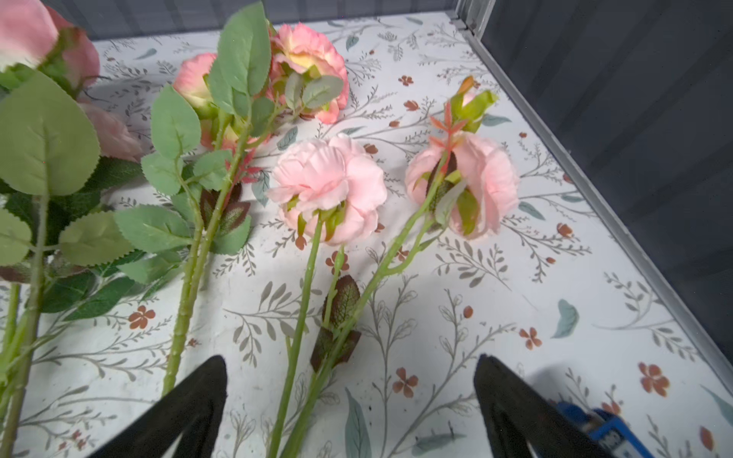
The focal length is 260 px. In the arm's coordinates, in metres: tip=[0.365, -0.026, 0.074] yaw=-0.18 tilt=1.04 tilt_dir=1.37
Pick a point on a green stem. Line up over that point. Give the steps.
Green stem: at (294, 352)
Going straight down, the gripper lands at: (353, 382)
Offset right in the image ~ -0.036 m
Offset up in the image ~ 0.015 m
Image right, in the arm's axes = (cos(yaw), sin(yaw)) = (cos(-0.18), sin(-0.18)) = (0.984, -0.179)
Image up, in the arm's axes = (-sin(yaw), cos(yaw)) = (0.179, 0.984)
Move = offset right * image right + offset up * image up = -0.036 * (0.984, -0.179) + 0.015 * (0.179, 0.984) = (-0.033, 0.021) m
Target = tip + move = (0.365, -0.026) + (-0.033, 0.021) = (0.332, -0.005) m
Distance to move = sqrt((-0.033)**2 + 0.021**2) = 0.039 m
Lined up before the move (within 0.02 m)? 0.039 >= 0.02, so no
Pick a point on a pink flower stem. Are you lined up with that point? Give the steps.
Pink flower stem: at (296, 437)
Going straight down, the gripper lands at: (353, 382)
Offset right in the image ~ -0.029 m
Offset up in the image ~ -0.024 m
Image right, in the arm's axes = (cos(yaw), sin(yaw)) = (cos(-0.18), sin(-0.18)) = (0.984, -0.179)
Image up, in the arm's axes = (-sin(yaw), cos(yaw)) = (0.179, 0.984)
Move = offset right * image right + offset up * image up = -0.029 * (0.984, -0.179) + (-0.024) * (0.179, 0.984) = (-0.033, -0.018) m
Target = tip + move = (0.365, -0.026) + (-0.033, -0.018) = (0.332, -0.044) m
Distance to move = sqrt((-0.033)**2 + (-0.018)**2) = 0.038 m
Lined up (within 0.02 m)? 0.038 >= 0.02, so no
